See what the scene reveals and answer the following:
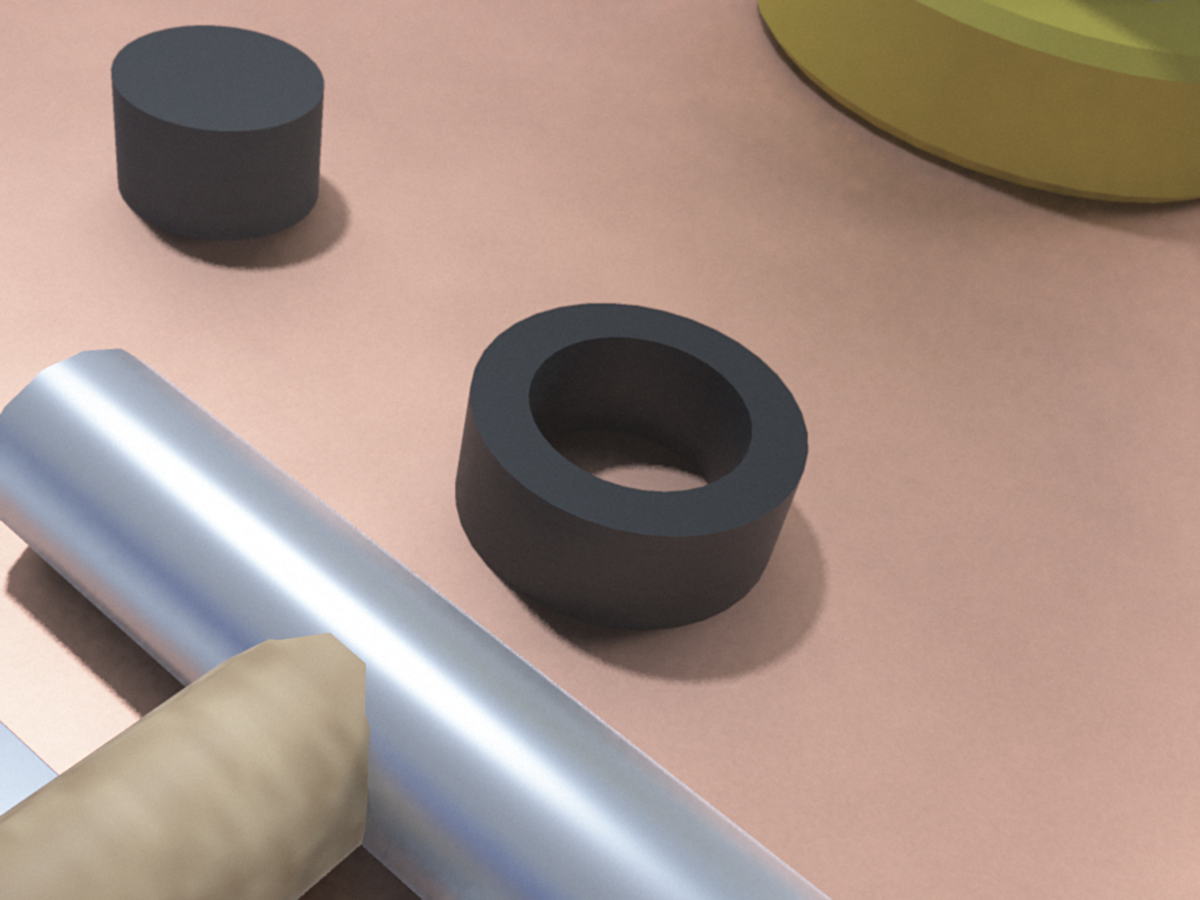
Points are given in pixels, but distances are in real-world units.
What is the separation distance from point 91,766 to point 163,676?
3.7 cm

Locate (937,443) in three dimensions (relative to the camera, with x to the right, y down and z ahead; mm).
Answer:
(56, -1, 234)

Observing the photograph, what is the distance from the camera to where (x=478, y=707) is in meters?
0.147

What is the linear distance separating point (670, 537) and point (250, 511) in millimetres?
53

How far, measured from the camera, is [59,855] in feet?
0.419

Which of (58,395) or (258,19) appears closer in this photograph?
(58,395)

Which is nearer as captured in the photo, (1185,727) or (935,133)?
(1185,727)

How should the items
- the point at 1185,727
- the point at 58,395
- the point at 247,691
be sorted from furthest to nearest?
the point at 1185,727 > the point at 58,395 > the point at 247,691

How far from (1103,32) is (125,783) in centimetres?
23.9

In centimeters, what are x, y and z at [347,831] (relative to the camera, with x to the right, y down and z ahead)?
(-2.6, 4.0, 14.6)

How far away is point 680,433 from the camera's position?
0.218 metres

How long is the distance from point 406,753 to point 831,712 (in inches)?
2.65

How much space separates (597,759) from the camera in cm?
14.5

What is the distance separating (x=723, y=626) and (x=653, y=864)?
0.063 m

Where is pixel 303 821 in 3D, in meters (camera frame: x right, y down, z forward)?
(-0.030, 0.037, 0.140)

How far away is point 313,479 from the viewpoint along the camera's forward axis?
202 mm

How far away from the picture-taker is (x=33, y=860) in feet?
0.416

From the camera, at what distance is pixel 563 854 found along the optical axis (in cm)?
13.8

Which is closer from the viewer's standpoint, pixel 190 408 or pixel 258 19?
pixel 190 408

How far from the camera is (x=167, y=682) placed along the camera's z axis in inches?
6.82

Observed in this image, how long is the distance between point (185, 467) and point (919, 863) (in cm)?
10.1

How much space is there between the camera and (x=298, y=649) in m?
0.149

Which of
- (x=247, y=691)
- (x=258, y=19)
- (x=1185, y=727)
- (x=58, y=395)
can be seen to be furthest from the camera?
(x=258, y=19)
